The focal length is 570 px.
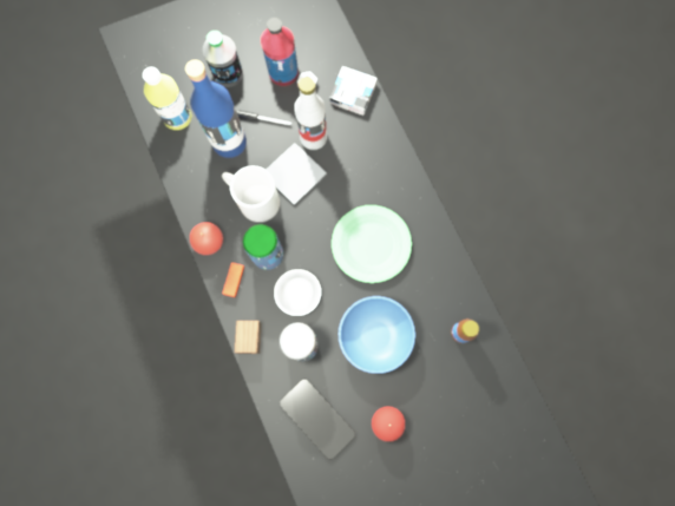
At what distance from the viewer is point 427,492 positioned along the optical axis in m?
1.11

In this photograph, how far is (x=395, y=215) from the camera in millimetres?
1218

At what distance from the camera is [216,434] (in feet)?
6.40

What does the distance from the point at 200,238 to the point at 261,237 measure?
0.15 m

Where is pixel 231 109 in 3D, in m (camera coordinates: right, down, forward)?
(-0.204, -0.278, 1.113)

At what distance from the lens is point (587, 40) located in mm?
2277

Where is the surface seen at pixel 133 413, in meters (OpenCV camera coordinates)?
(-0.691, 0.546, 1.971)

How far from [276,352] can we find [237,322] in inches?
4.02

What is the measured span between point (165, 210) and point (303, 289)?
111.8cm

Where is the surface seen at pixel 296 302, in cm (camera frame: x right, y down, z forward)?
(-8.4, 10.3, 119.0)

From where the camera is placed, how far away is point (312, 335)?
105.7 centimetres

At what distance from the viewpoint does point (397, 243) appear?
1.21 metres

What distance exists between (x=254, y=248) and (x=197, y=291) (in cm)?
103.7

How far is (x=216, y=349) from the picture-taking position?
6.614 ft

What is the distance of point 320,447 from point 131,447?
1.09 metres

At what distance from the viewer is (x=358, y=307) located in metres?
1.16

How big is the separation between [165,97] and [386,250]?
54.6 centimetres

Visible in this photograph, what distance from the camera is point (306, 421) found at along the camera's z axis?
44.55 inches
